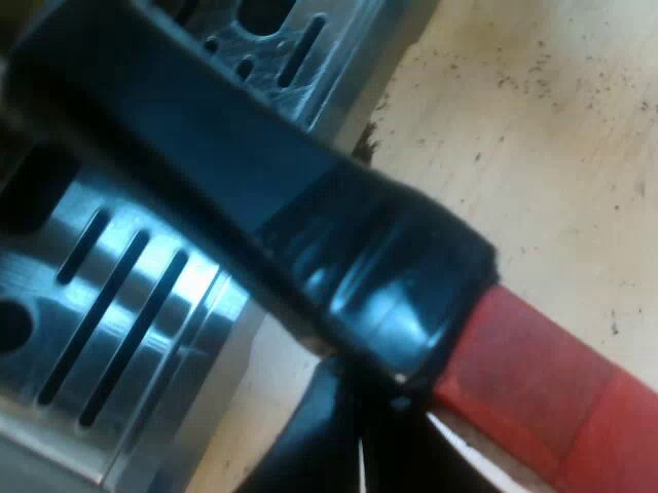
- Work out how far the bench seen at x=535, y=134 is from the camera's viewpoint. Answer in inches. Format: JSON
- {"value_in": 12.7}
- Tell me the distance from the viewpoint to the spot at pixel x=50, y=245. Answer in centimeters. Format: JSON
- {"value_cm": 22.1}
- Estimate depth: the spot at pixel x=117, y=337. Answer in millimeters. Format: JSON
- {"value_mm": 216}
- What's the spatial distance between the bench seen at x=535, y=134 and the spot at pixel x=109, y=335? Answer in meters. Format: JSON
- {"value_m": 0.229}
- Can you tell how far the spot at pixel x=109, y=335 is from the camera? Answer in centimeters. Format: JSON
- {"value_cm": 21.6}
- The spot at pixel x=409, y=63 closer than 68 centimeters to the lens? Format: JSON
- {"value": true}
